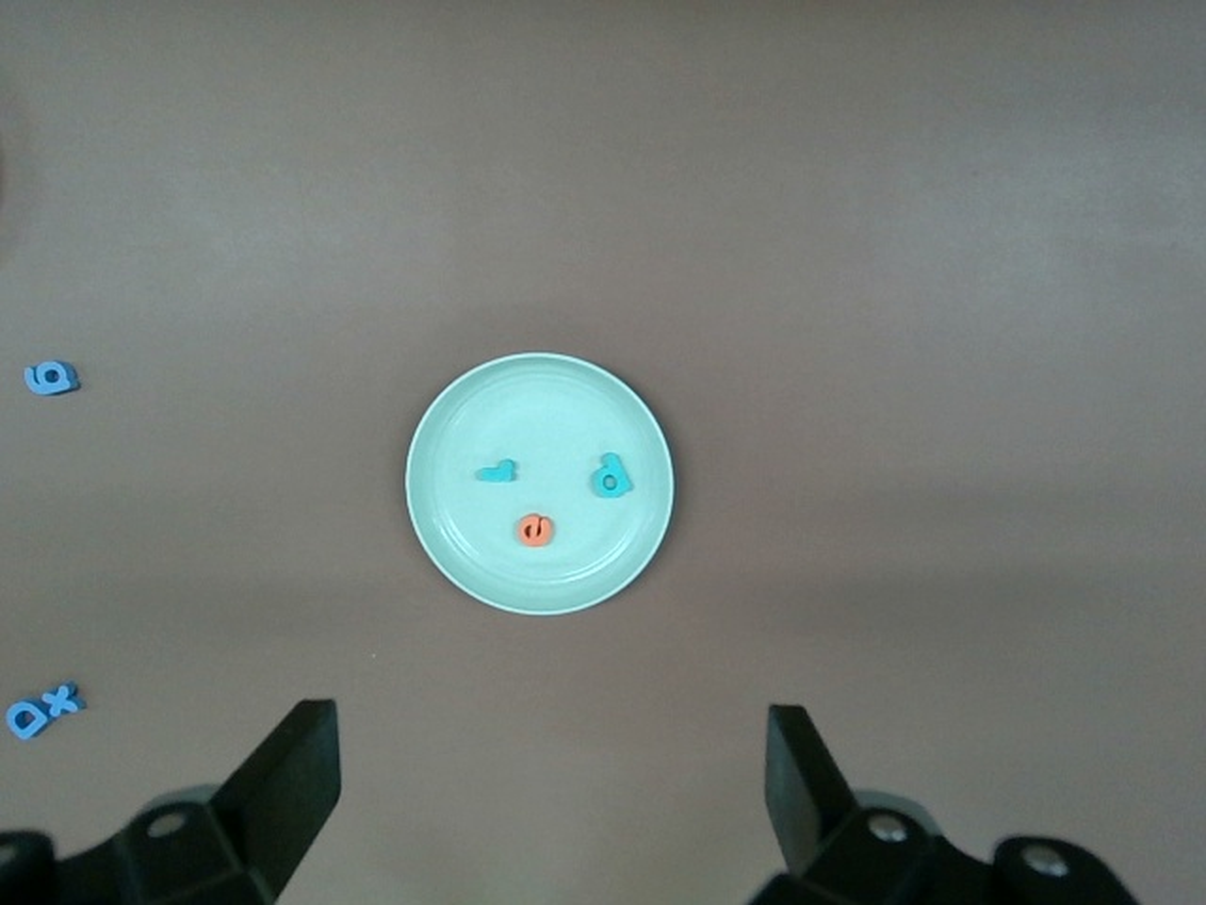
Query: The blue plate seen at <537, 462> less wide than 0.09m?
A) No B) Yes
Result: A
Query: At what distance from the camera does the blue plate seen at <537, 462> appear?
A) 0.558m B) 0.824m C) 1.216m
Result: A
